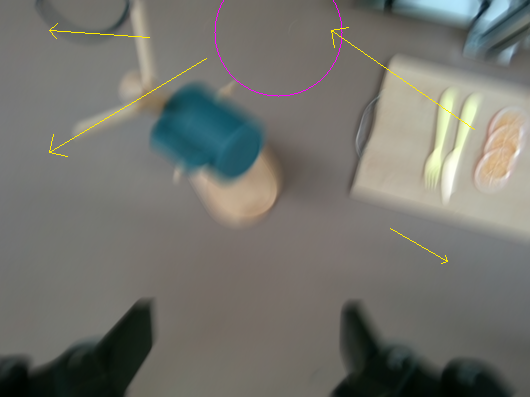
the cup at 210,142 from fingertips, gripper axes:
Left by 2 inches, then up by 4 inches, then forward by 7 inches.
